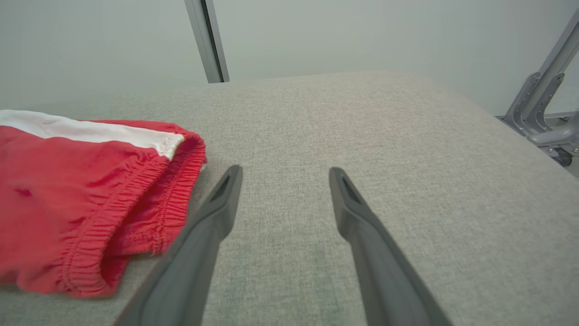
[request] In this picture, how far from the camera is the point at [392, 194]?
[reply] 17.0 cm
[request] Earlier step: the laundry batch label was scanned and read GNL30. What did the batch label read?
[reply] GNL30
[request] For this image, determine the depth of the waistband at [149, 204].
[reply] 14.7 cm
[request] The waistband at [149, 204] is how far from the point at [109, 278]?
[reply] 4.8 cm
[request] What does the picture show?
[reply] A two-fingered gripper is over a grey fabric-like surface with a folded red and white garment at the left and a metal arm-like part at the right edge.
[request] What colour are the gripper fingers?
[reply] Dark grey
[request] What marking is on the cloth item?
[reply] A white stripe
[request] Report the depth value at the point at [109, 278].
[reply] 12.6 cm
